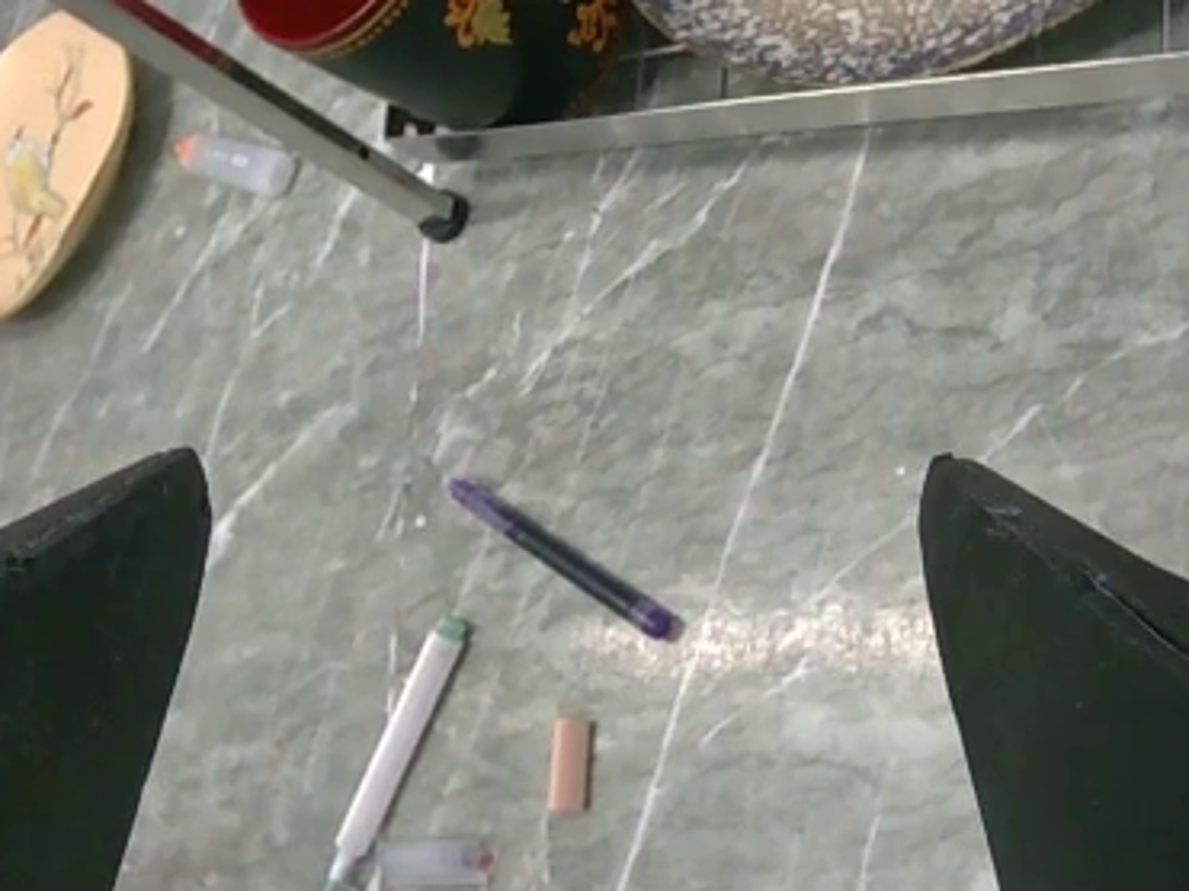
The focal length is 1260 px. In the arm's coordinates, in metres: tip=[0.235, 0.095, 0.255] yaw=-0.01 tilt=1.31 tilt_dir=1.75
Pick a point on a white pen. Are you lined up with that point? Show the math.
White pen: pixel (399, 751)
Spot straight below the gripper: (1127, 679)
Offset right in the image ≈ -0.259 m
Offset up in the image ≈ -0.013 m
Image right, in the arm's axes = (cos(yaw), sin(yaw)) = (cos(-0.01), sin(-0.01)) = (1.000, -0.010)
Image up, in the arm's axes = (-sin(yaw), cos(yaw)) = (0.010, 1.000)
Move = offset right · image right + offset up · image up = -0.259 · (1.000, -0.010) + (-0.013) · (0.010, 1.000) = (-0.259, -0.010) m
New position = tip + move = (0.235, 0.095) + (-0.259, -0.010) = (-0.024, 0.085) m
Length of the move = √((-0.259)² + (-0.010)²) = 0.259 m
Lined up (within 0.02 m)? 0.259 ≥ 0.02, so no
